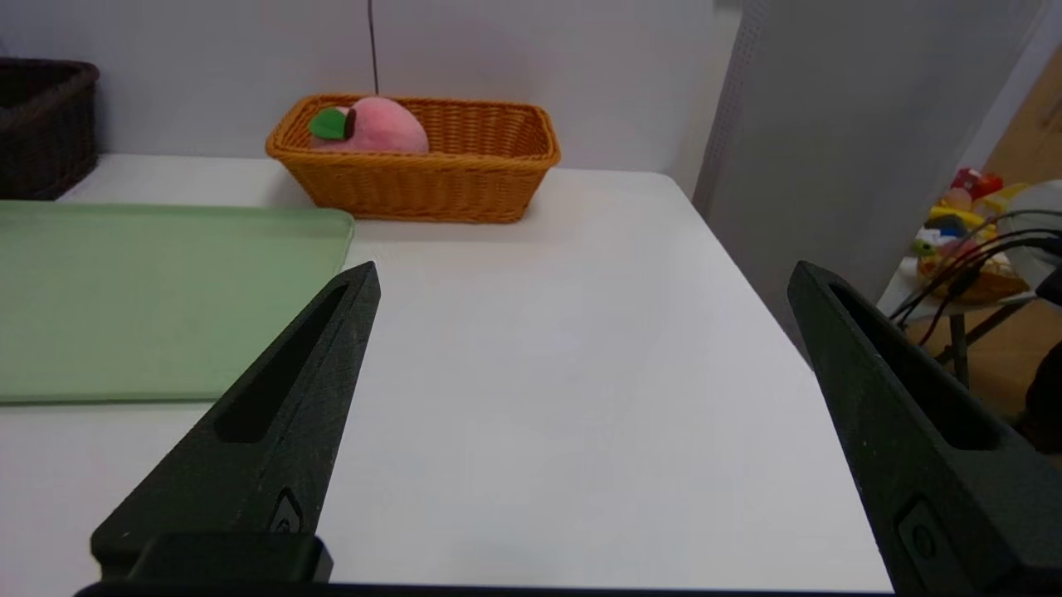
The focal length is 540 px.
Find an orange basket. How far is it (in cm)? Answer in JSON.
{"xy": [465, 186], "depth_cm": 55.4}
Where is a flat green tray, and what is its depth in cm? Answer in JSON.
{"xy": [125, 291], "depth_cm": 44.7}
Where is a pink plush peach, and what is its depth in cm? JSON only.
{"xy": [369, 124], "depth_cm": 51.9}
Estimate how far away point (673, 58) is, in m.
0.67
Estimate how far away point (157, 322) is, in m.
0.42
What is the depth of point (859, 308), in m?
0.10
